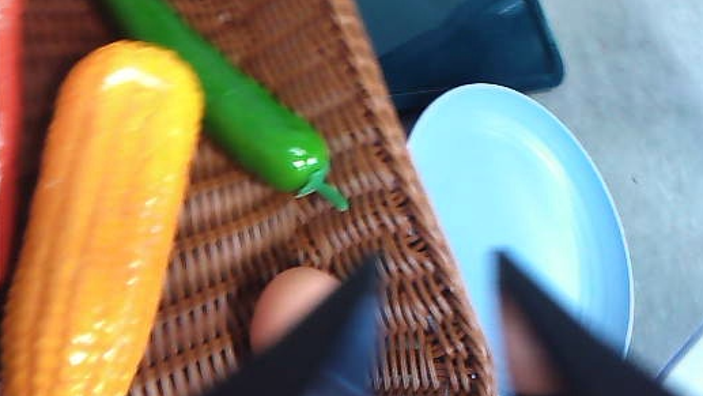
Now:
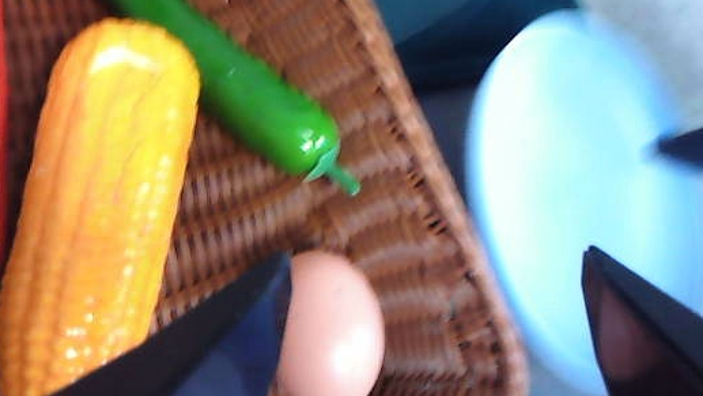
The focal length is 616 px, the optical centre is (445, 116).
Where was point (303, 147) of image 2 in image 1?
[295, 165]
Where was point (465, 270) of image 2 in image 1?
[442, 287]
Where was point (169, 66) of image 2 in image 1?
[176, 86]
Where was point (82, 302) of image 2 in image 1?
[90, 312]
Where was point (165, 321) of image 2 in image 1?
[156, 333]
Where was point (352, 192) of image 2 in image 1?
[341, 210]
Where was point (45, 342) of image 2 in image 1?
[54, 350]
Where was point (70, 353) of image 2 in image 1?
[76, 360]
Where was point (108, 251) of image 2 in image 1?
[115, 262]
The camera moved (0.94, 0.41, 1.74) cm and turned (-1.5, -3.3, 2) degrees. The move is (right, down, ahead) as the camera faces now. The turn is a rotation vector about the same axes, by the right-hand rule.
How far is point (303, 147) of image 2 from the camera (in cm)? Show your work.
In image 1: (295, 165)
Lens distortion: small
With the camera's turn undone = (295, 165) rotated by (1.5, 3.3, -2) degrees = (334, 153)
Parallax in x = 334 - 303 = 31 px
Pixels from centre = 334 - 445 = -111 px
Depth = (focal length * move right - pixels from centre * move ahead) / parallax = (616 * 0.94 - (-111) * 1.74) / 31 = (579.04 - (-193.14)) / 31 = 772.18 / 31 = 24.9 cm
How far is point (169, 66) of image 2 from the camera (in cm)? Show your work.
In image 1: (176, 86)
Lens distortion: small
With the camera's turn undone = (176, 86) rotated by (1.5, 3.3, -2) degrees = (216, 79)
Parallax in x = 216 - 169 = 47 px
Pixels from centre = 216 - 445 = -229 px
Depth = (focal length * move right - pixels from centre * move ahead) / parallax = (616 * 0.94 - (-229) * 1.74) / 47 = (579.04 - (-398.46)) / 47 = 977.5 / 47 = 20.8 cm
